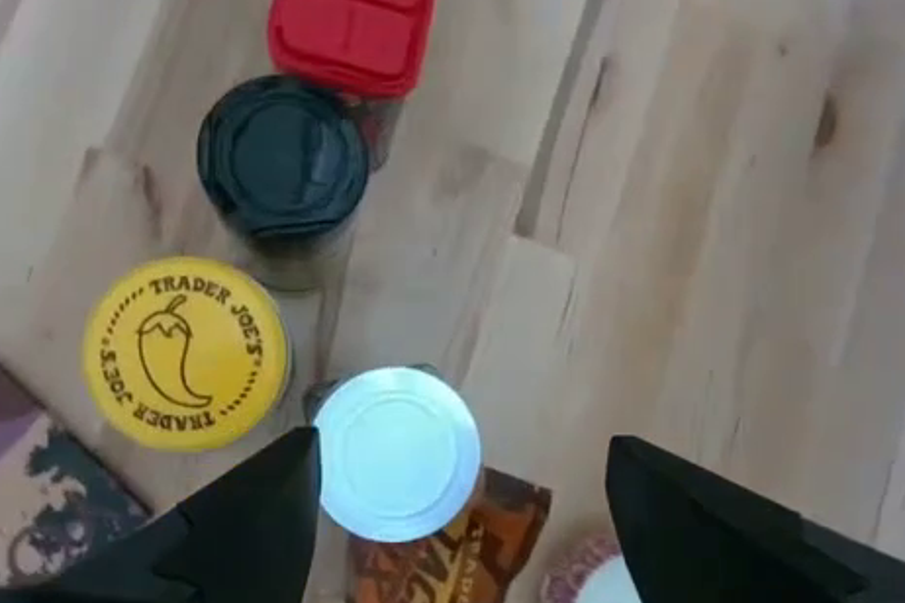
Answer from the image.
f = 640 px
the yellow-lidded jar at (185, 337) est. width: 5 centimeters
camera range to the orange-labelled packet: 18 centimeters
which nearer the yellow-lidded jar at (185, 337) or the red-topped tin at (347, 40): the yellow-lidded jar
